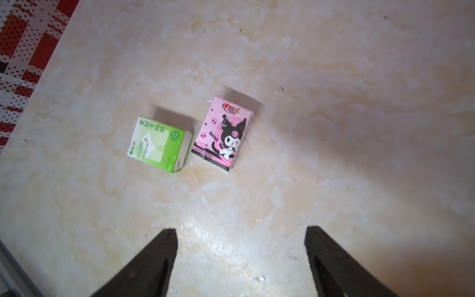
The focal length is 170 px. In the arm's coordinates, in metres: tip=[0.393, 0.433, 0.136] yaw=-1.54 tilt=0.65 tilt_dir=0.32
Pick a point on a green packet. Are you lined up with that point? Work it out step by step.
Green packet: pixel (159, 144)
Spot straight below the gripper: (258, 205)
Offset right in the picture ≈ -0.122 m
Offset up in the picture ≈ 0.070 m
Picture right, in the arm's axes = (cos(yaw), sin(yaw)) = (cos(-1.54), sin(-1.54)) = (0.031, -1.000)
Picture up, in the arm's axes = (-sin(yaw), cos(yaw)) = (1.000, 0.031)
Move = offset right · picture right + offset up · picture up = -0.122 · (0.031, -1.000) + 0.070 · (1.000, 0.031) = (0.066, 0.124) m
New position = tip + move = (0.393, 0.433) + (0.066, 0.124) = (0.459, 0.557) m
Length of the move = √(0.066² + 0.124²) = 0.140 m
Lined up (within 0.02 m)? 0.140 ≥ 0.02, so no
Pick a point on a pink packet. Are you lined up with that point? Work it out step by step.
Pink packet: pixel (223, 133)
Spot straight below the gripper: (258, 205)
Offset right in the picture ≈ -0.037 m
Offset up in the picture ≈ 0.080 m
Picture right, in the arm's axes = (cos(yaw), sin(yaw)) = (cos(-1.54), sin(-1.54)) = (0.031, -1.000)
Picture up, in the arm's axes = (-sin(yaw), cos(yaw)) = (1.000, 0.031)
Move = offset right · picture right + offset up · picture up = -0.037 · (0.031, -1.000) + 0.080 · (1.000, 0.031) = (0.079, 0.039) m
New position = tip + move = (0.393, 0.433) + (0.079, 0.039) = (0.472, 0.472) m
Length of the move = √(0.079² + 0.039²) = 0.088 m
Lined up (within 0.02 m)? 0.088 ≥ 0.02, so no
